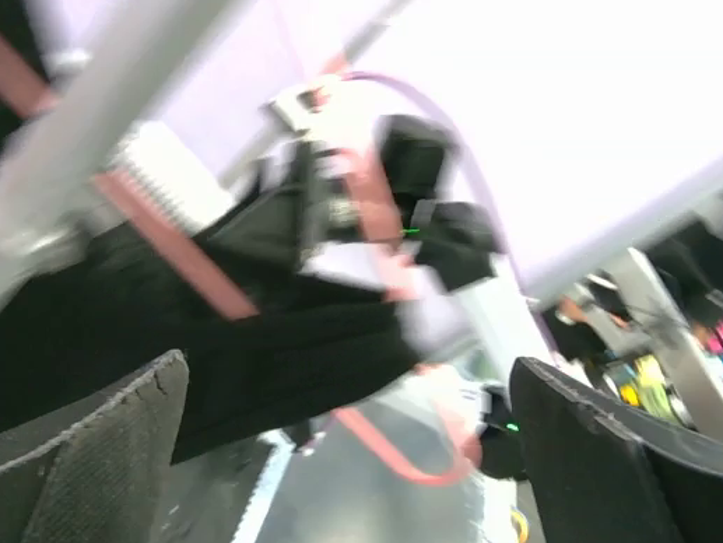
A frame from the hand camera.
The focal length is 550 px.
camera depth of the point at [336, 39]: 30.2in
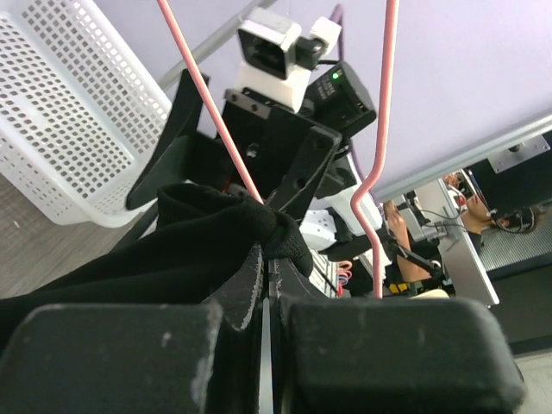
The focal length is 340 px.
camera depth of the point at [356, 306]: 1.3in
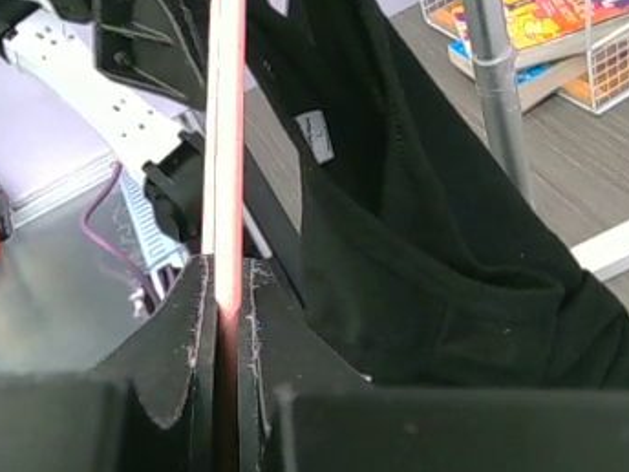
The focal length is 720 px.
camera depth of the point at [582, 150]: 27.9in
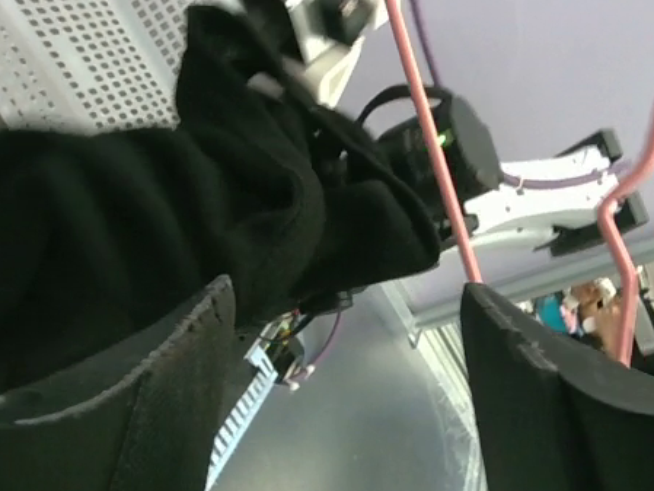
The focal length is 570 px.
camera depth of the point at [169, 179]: 8.6in
